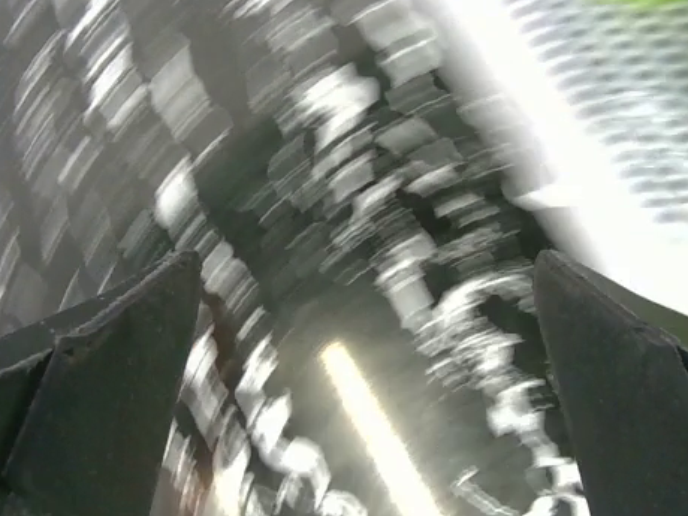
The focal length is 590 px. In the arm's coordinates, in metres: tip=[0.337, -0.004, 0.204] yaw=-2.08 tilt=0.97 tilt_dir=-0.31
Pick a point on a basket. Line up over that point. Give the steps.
Basket: pixel (606, 50)
Where the gripper would land: (467, 246)
Gap right in the image ≈ 0.077 m
Gap up in the image ≈ 0.104 m
Image right, in the arm's axes = (cos(yaw), sin(yaw)) = (cos(-2.08), sin(-2.08)) = (-0.487, -0.873)
Image up, in the arm's axes = (-sin(yaw), cos(yaw)) = (0.873, -0.487)
Move = gap right * image right + gap up * image up = 0.077 * (-0.487, -0.873) + 0.104 * (0.873, -0.487) = (0.053, -0.118) m
New position = tip + move = (0.337, -0.004) + (0.053, -0.118) = (0.390, -0.122) m
Distance to move = sqrt(0.053^2 + (-0.118)^2) = 0.129 m
Lined up to begin with (within 0.02 m)? 0.129 >= 0.02, so no
